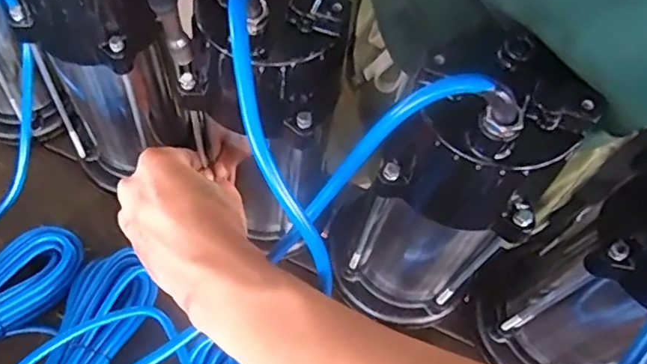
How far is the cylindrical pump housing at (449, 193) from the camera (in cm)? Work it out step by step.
Edges: (541, 41), (373, 316)
Physical size ≈ 20.7 cm
Apparent size = √((541 − 373)² + (316 − 41)²) = 322 px
Focal length ≈ 550 px
Depth = focal length × physical size ÷ apparent size = 550 × 20.7 ÷ 322 = 35.4 cm
